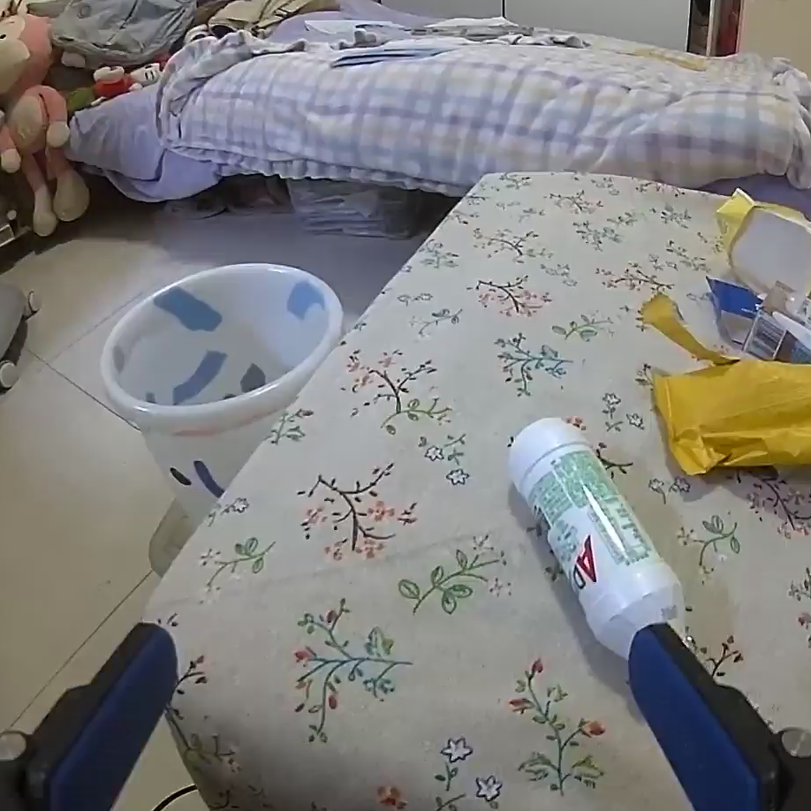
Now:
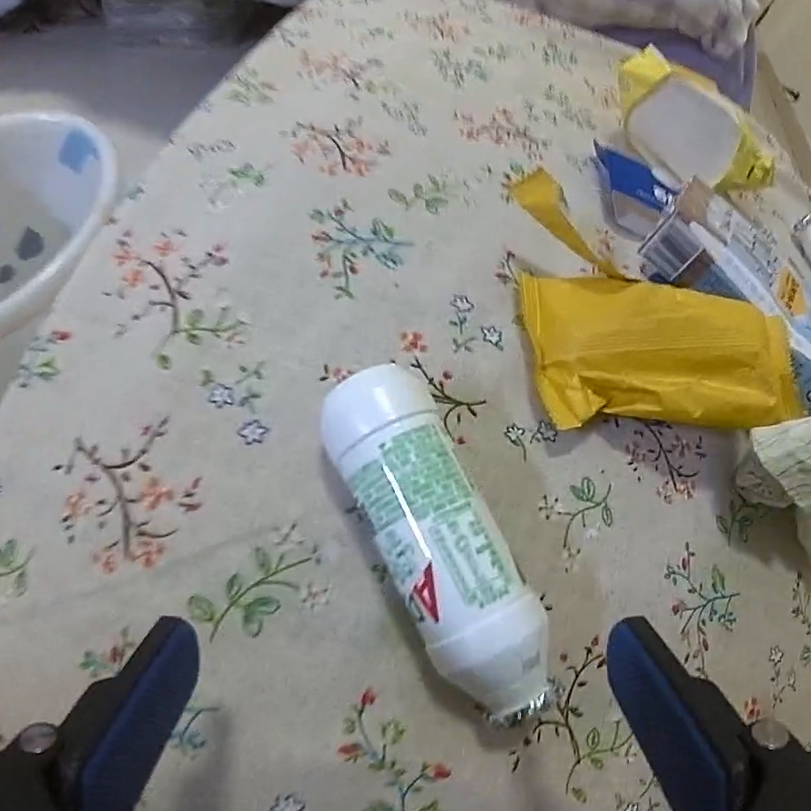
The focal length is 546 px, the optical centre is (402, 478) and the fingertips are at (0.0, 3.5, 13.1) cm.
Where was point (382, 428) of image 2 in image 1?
[553, 451]
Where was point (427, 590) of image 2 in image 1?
[587, 558]
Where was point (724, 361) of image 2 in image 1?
out of view
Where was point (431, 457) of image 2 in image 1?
[588, 469]
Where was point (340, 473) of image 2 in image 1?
[523, 496]
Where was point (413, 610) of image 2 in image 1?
[577, 581]
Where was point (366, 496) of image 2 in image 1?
[542, 501]
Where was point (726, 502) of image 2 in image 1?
out of view
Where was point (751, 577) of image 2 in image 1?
out of view
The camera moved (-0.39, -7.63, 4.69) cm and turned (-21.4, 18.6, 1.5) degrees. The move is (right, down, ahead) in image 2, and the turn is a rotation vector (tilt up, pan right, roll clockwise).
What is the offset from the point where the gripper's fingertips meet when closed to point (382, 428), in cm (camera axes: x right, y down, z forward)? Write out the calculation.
In image 1: (553, 451)
Lens distortion: small
With the camera's turn undone = (553, 451) rotated by (21.4, -18.6, -1.5) degrees = (372, 234)
Disparity in y = 234 - 428 = -194 px
Pixels from centre = 234 - 478 = -244 px
Depth = (focal length × move down - pixels from centre × move ahead) / disparity = (546 × (-7.63) - (-244) × 4.69) / (-194) = (-4165.98 - (-1144.36)) / (-194) = -3021.62 / (-194) = 15.6 cm
Right of the camera = (x - centre x) × depth / focal length = (382 - 402) × 15.6 / 546 = -0.6 cm
Down from the camera = (y - centre y) × depth / focal length = (428 - 478) × 15.6 / 546 = -1.4 cm
From the fingertips = (right, down, depth) - fingertips = (-0.6, -1.4, 15.6) - (0.0, 3.5, 13.1) = (-0.6, -4.9, 2.5) cm
Between the fingers? no
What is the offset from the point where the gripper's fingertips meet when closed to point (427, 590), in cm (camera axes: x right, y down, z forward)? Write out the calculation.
In image 1: (587, 558)
Lens distortion: small
With the camera's turn undone = (587, 558) rotated by (21.4, -18.6, -1.5) degrees = (402, 348)
Disparity in y = 348 - 590 = -242 px
Pixels from centre = 348 - 478 = -130 px
Depth = (focal length × move down - pixels from centre × move ahead) / disparity = (546 × (-7.63) - (-130) × 4.69) / (-242) = (-4165.98 - (-609.7)) / (-242) = -3556.28 / (-242) = 14.7 cm
Right of the camera = (x - centre x) × depth / focal length = (427 - 402) × 14.7 / 546 = 0.7 cm
Down from the camera = (y - centre y) × depth / focal length = (590 - 478) × 14.7 / 546 = 3.0 cm
From the fingertips = (right, down, depth) - fingertips = (0.7, 3.0, 14.7) - (0.0, 3.5, 13.1) = (0.7, -0.5, 1.6) cm
Between the fingers? no
